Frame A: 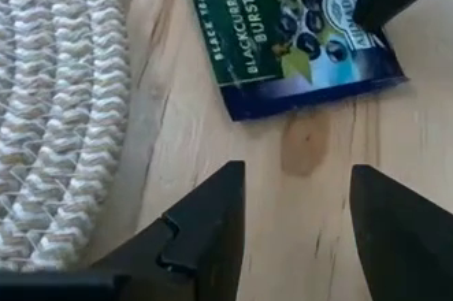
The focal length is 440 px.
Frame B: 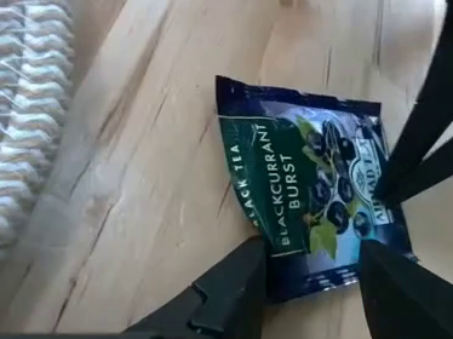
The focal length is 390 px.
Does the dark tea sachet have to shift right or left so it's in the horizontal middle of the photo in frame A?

left

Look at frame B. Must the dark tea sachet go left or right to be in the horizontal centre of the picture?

left

